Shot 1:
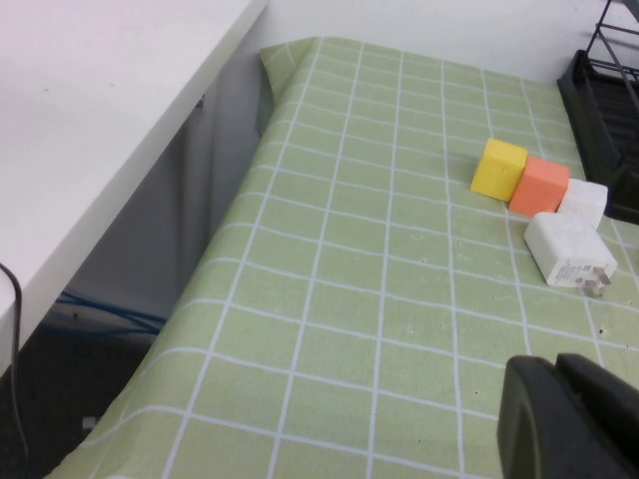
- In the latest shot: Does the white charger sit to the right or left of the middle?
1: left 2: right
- 2: right
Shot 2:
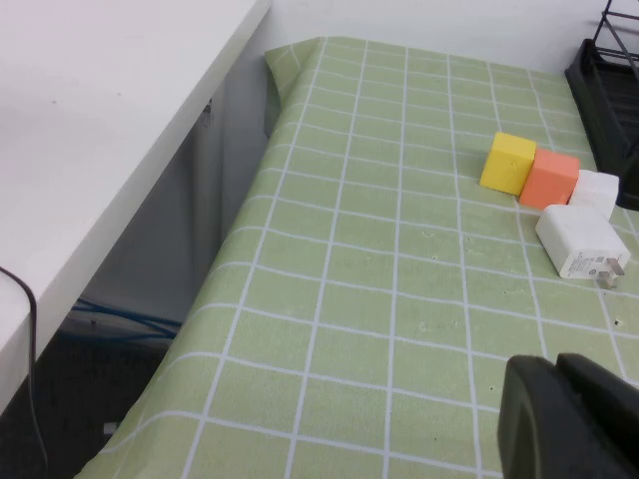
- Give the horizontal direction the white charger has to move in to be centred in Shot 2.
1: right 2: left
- 2: left
